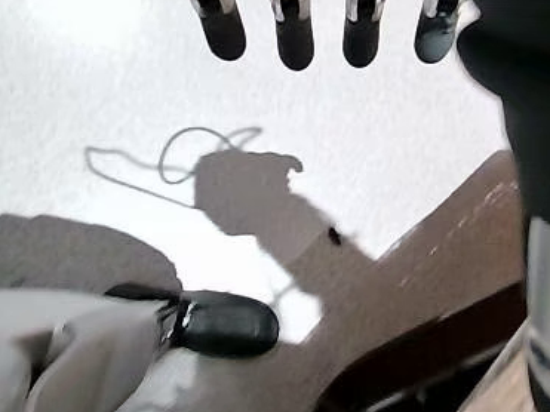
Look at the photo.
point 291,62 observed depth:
20 cm
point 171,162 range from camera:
57 cm
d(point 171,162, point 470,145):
39 cm
